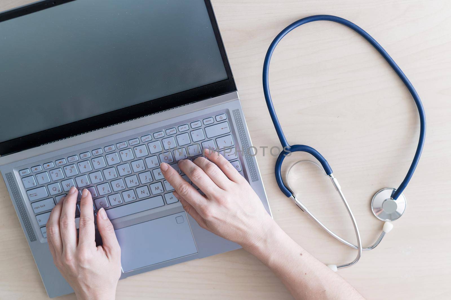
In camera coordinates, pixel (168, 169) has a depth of 18.5 inches.
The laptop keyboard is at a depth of 19.5 inches.
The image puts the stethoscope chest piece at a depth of 20.0 inches.
